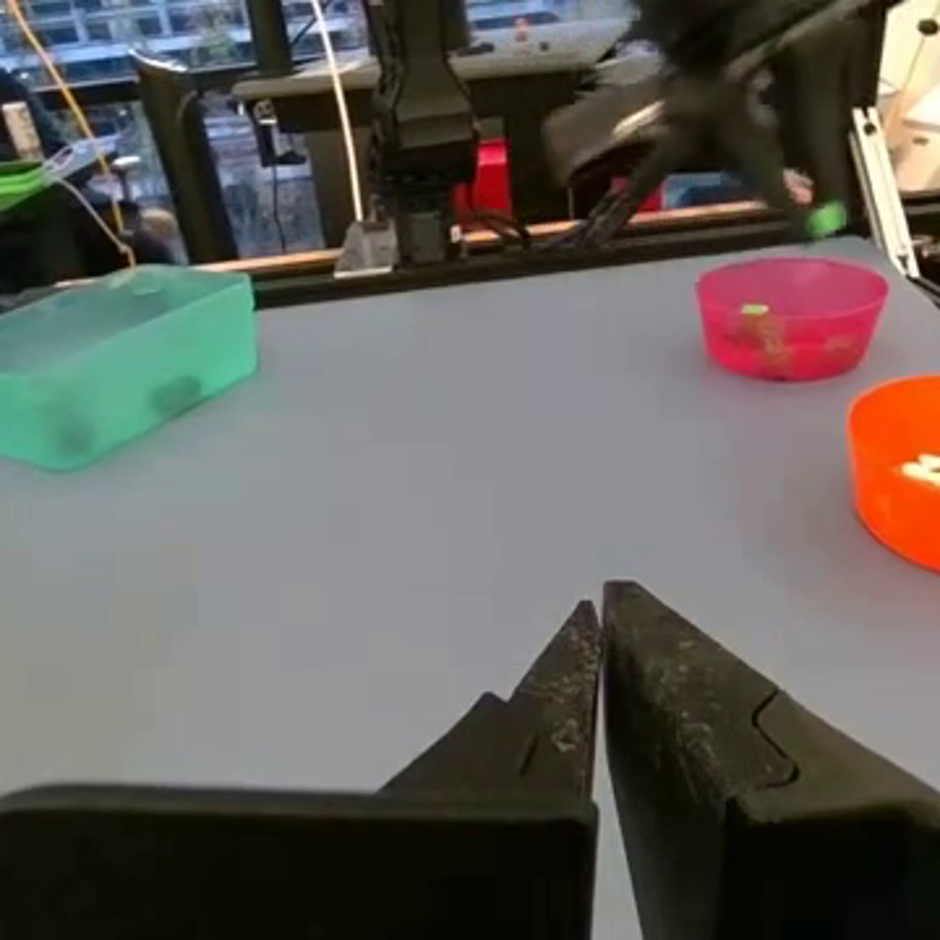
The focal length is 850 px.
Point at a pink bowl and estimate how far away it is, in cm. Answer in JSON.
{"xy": [795, 343], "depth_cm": 49.9}
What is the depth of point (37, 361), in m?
0.586
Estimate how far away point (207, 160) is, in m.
2.271
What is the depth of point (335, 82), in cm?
105.0
